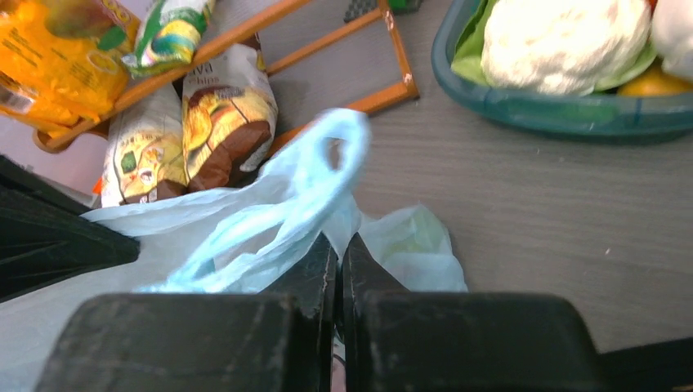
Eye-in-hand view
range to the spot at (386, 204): 38.5 cm
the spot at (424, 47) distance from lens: 47.0 cm
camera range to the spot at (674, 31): 21.4 cm
